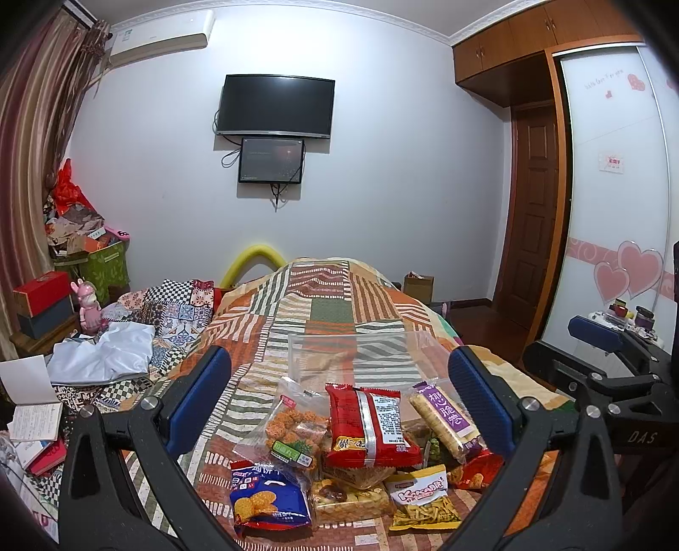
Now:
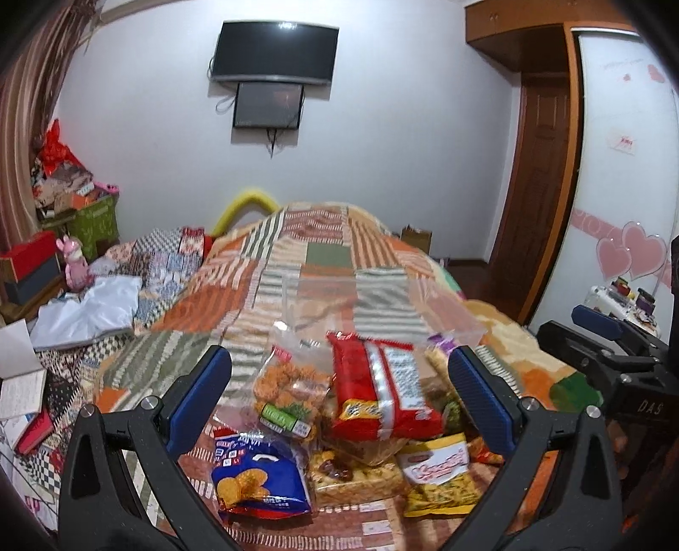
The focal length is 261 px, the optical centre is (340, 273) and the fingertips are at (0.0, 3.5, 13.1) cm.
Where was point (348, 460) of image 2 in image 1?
[343, 486]
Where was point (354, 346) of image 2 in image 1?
[348, 395]
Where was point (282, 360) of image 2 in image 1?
[289, 407]
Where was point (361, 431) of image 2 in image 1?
[350, 460]
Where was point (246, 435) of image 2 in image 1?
[259, 464]
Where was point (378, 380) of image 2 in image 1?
[366, 421]
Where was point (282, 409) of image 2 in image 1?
[288, 445]
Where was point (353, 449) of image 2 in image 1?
[347, 476]
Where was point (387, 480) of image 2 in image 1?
[375, 501]
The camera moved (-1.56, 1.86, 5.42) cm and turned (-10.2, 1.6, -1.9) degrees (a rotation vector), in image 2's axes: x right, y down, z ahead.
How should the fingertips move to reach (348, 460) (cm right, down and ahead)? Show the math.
In image 1: (343, 486)
Lens distortion: too large to triangulate
Depth ≈ 17.3 cm
Right of the camera ≈ 0.6 cm
Down from the camera ≈ 15.3 cm
Offset = (right, down, depth) - fingertips = (0.6, 15.3, 17.3) - (0.0, 3.5, 13.1) = (0.6, 11.8, 4.2) cm
Between the fingers? no
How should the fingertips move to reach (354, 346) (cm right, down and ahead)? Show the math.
In image 1: (348, 395)
Lens distortion: small
Without the rotation = (348, 395) rotated by (10.2, -1.6, 1.9) degrees = (337, 342)
Disparity in x = 337 - 354 = -17 px
Pixels from centre = 337 - 340 = -3 px
Depth = (focal length · move right - pixels from centre · move ahead) / disparity = (261 · (-1.56) - (-3) · 5.42) / (-17) = (-407.16 - (-16.26)) / (-17) = -390.9 / (-17) = 23.0 cm
Right of the camera ≈ 1.3 cm
Down from the camera ≈ 6.6 cm
Offset = (right, down, depth) - fingertips = (1.3, 6.6, 23.0) - (0.0, 3.5, 13.1) = (1.3, 3.1, 9.9) cm
Between the fingers? no
